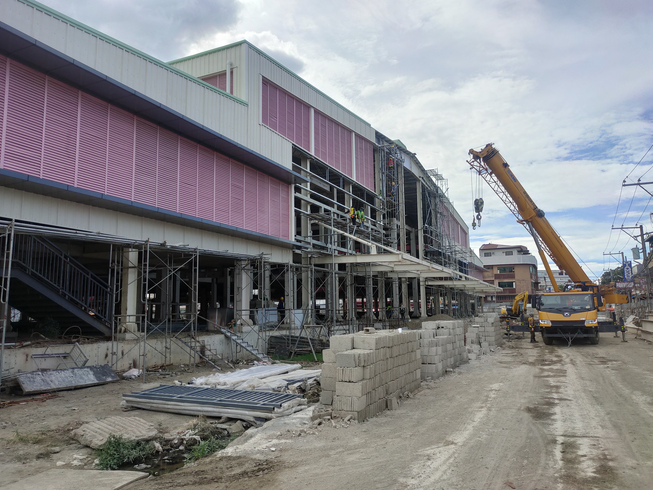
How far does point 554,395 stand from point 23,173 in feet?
49.3

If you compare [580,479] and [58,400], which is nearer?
[580,479]

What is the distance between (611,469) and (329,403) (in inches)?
210

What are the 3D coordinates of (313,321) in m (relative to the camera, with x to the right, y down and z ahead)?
(-0.64, 3.75, 21.70)

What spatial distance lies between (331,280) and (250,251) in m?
7.87

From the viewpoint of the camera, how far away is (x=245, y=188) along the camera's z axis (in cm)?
2111

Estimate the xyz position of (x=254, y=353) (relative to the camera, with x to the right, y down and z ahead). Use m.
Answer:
(-2.91, 4.42, 18.03)

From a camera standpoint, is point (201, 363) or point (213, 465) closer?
point (213, 465)

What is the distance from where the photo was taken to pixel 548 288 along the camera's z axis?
67812mm

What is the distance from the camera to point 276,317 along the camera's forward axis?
22562mm

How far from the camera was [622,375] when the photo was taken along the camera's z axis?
1386 centimetres

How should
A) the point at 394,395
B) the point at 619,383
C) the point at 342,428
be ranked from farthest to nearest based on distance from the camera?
the point at 619,383 → the point at 394,395 → the point at 342,428

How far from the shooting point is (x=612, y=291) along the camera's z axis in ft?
96.2

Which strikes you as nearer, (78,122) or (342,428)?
(342,428)

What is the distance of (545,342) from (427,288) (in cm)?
2459

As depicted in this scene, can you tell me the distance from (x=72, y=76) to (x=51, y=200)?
380 cm

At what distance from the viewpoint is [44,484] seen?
5.70 meters

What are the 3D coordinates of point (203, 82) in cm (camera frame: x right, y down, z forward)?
(-517, -681, 1864)

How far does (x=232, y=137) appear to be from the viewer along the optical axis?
20.1 m

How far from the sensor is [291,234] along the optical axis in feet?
78.5

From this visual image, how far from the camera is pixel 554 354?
20.3 m

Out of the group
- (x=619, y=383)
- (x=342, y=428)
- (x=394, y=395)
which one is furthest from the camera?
(x=619, y=383)

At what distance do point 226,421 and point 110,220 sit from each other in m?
9.33
